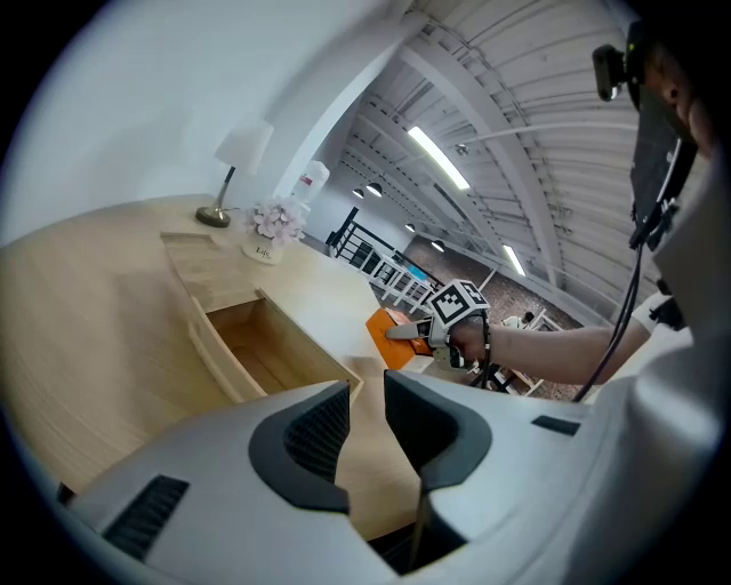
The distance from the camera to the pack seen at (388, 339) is 0.35 m.
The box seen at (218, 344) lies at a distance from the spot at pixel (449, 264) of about 5.34 m.
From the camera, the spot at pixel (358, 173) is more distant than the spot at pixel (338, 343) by 4.30 m.
